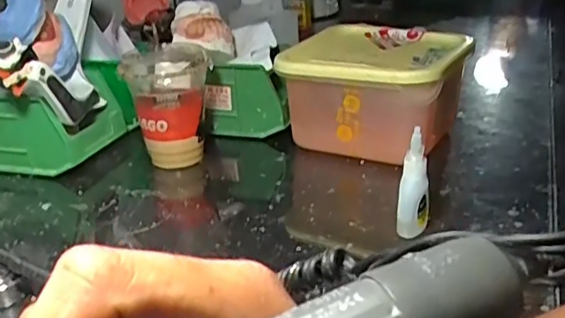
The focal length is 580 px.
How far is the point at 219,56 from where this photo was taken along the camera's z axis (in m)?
0.69

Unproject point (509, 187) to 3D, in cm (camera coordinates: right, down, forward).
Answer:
(19.9, 2.5, 51.0)

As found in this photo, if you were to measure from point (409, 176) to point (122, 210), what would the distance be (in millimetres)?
273

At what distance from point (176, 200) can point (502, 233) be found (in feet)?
1.07

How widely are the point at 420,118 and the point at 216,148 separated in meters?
0.27

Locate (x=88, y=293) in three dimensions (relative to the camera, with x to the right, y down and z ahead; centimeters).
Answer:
(-4.2, 2.9, 12.7)

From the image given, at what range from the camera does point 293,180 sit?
2.117ft

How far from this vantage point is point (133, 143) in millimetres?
679

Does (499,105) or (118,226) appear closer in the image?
(118,226)

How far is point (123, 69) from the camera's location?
0.58 meters

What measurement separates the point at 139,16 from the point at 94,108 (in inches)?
9.12

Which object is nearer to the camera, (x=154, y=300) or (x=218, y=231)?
(x=154, y=300)

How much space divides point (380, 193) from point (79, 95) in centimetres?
33.5

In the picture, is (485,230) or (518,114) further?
(518,114)

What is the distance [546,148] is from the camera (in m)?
0.59

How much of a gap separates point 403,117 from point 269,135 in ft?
0.56

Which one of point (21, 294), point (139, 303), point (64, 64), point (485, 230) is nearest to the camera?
point (139, 303)

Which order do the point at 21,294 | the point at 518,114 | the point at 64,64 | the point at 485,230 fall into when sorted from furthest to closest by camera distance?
the point at 518,114, the point at 64,64, the point at 485,230, the point at 21,294

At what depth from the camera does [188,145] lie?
0.60 metres

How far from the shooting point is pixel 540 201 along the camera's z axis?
49.2 cm

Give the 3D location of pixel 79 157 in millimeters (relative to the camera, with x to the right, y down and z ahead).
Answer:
(-213, -1, 610)

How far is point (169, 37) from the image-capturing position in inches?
27.30

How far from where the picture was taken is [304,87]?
593 mm
